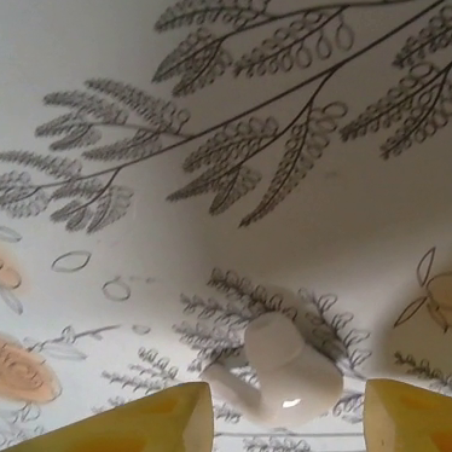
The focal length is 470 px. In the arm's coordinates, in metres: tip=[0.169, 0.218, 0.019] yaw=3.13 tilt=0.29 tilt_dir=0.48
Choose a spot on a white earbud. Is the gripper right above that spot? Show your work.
White earbud: at (285, 374)
Where the gripper would land: (288, 401)
Error right in the picture ≈ -0.001 m
Error up in the picture ≈ 0.007 m
Picture right, in the arm's axes = (cos(yaw), sin(yaw)) = (cos(3.13), sin(3.13)) = (-1.000, 0.012)
Picture up, in the arm's axes = (-sin(yaw), cos(yaw)) = (-0.012, -1.000)
Move = error right × picture right + error up × picture up = -0.001 × (-1.000, 0.012) + 0.007 × (-0.012, -1.000) = (0.001, -0.007) m
Target = tip + move = (0.169, 0.218) + (0.001, -0.007) = (0.170, 0.211) m
Distance to move = √(0.001² + (-0.007)²) = 0.007 m
Lined up (within 0.02 m)? 0.007 < 0.02, so yes
